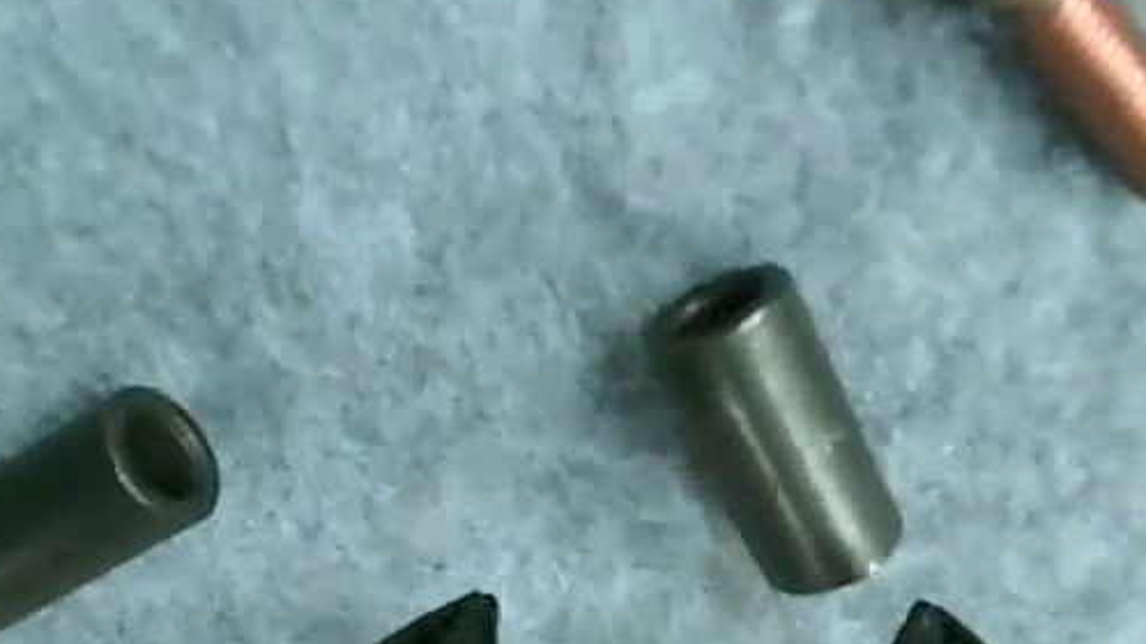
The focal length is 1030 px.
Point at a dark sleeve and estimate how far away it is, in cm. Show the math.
Position in the image: (776, 431)
Edges: (706, 282), (850, 585)
Apparent span = √((850 - 706)² + (585 - 282)²) = 335 px
Actual span ≈ 3.8 cm
Depth = focal length · actual span / apparent span = 1030 · 3.8 / 335 = 11.7 cm
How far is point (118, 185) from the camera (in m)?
0.115
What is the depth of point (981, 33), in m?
0.105
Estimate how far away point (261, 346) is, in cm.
12.2
